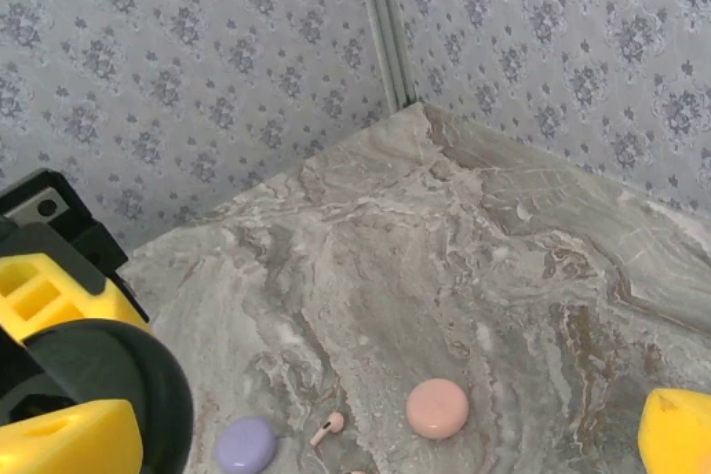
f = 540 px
Q1. Tell me whether the hand should shift up or down, as the wrist camera sees it, to point at the lilac disc at pixel (245, 448).
A1. Down.

Q2. Is the lilac disc at pixel (245, 448) leftwards compared to the claw? Answer yes or no.
A2. Yes.

Q3. How far do I shift left or right to line up with the pink disc at pixel (438, 407) (millimeters)? A rough figure will do.
A3. 43 mm to the right.

